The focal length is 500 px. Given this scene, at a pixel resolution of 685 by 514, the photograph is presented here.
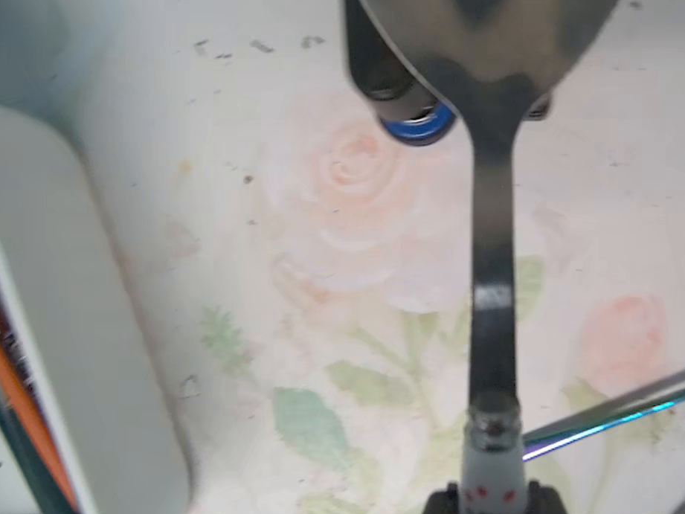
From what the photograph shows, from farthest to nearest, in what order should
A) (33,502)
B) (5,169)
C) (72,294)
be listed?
(33,502) → (72,294) → (5,169)

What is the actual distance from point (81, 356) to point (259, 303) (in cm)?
7.4

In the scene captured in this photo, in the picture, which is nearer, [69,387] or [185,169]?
[69,387]

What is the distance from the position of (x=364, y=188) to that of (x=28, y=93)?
0.601ft

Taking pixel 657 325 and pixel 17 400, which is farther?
pixel 17 400

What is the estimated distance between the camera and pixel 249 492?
29.5 cm

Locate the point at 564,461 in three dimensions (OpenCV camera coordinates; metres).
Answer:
(0.108, 0.094, 0.233)

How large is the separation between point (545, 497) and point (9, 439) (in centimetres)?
30.4

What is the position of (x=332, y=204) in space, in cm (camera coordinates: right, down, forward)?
(-0.2, -2.4, 25.6)

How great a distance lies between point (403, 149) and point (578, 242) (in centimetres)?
9.3

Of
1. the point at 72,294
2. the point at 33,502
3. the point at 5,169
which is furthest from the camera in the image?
the point at 33,502

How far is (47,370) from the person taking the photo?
24.1 centimetres

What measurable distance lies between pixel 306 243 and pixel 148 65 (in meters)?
0.115

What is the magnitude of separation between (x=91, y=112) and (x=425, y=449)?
23.4cm

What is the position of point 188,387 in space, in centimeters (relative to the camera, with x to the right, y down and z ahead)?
(-7.4, 6.3, 29.8)

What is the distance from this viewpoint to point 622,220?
20.7 centimetres

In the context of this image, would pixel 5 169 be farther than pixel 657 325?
Yes

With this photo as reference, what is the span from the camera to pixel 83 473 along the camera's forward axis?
0.794 feet

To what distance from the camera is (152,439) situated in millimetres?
287

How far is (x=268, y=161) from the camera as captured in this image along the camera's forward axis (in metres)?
0.265

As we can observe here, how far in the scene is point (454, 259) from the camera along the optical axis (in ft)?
0.783

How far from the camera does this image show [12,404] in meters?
0.308

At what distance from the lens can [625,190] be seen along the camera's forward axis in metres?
0.205
